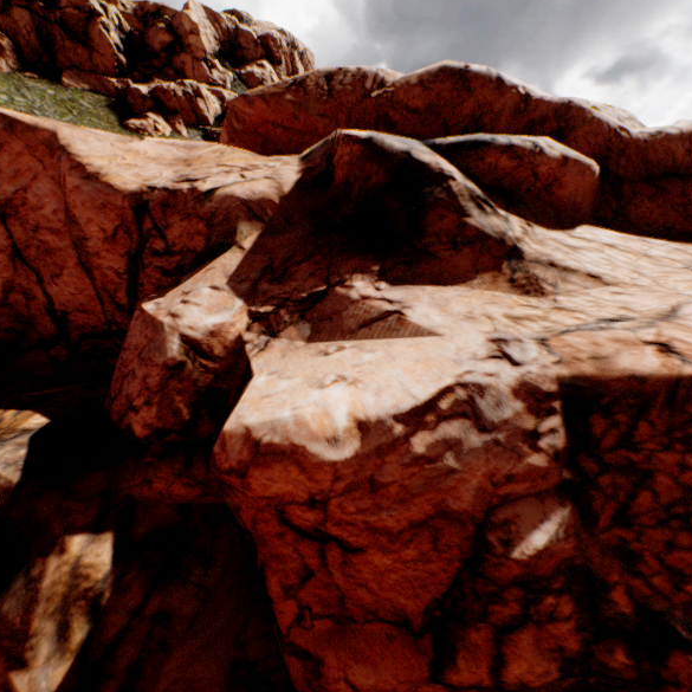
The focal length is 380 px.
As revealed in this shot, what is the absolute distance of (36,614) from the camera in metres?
7.99

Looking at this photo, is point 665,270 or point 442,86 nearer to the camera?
point 665,270

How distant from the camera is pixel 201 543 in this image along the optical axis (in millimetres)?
9673

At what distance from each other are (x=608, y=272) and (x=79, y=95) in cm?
6536

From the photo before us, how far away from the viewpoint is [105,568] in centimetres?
872

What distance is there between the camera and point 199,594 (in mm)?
8938

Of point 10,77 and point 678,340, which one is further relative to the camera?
point 10,77

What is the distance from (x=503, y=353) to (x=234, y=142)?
23.7 metres

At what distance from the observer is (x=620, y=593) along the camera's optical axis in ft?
20.5

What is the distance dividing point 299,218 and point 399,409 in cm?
1043

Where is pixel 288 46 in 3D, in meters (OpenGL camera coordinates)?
(-11.62, 59.99, -75.32)

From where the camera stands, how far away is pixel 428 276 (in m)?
12.1

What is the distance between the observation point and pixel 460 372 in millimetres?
8087

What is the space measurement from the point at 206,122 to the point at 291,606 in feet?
219

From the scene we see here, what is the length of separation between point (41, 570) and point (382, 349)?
919 centimetres

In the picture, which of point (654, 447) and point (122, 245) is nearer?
point (654, 447)

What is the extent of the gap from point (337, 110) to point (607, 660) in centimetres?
2293

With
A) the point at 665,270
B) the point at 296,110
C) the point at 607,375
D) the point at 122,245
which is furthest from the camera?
the point at 296,110

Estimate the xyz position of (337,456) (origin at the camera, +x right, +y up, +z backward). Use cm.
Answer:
(-14, -187, -648)

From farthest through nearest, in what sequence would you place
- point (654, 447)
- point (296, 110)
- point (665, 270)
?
point (296, 110) > point (665, 270) > point (654, 447)

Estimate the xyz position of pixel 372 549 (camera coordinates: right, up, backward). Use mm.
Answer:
(488, -3816, -7141)

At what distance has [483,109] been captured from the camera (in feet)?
56.0

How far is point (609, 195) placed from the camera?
16599 mm
